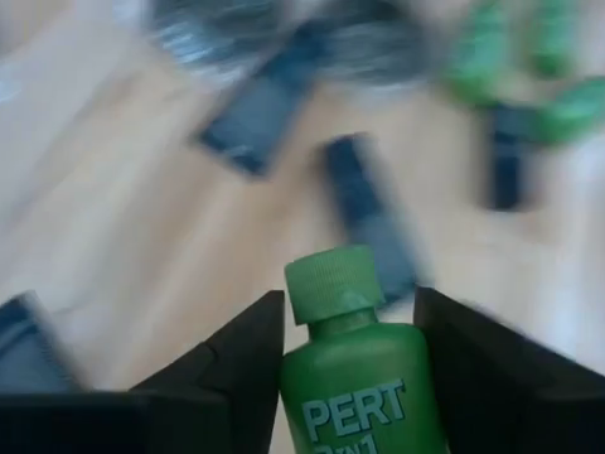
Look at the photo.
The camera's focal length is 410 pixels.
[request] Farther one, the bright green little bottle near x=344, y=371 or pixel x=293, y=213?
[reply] pixel x=293, y=213
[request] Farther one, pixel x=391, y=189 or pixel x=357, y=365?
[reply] pixel x=391, y=189
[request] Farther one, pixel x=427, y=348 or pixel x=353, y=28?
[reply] pixel x=353, y=28
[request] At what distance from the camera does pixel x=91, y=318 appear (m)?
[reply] 0.198
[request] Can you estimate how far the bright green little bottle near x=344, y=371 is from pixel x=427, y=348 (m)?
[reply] 0.022
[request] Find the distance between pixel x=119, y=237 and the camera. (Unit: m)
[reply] 0.213
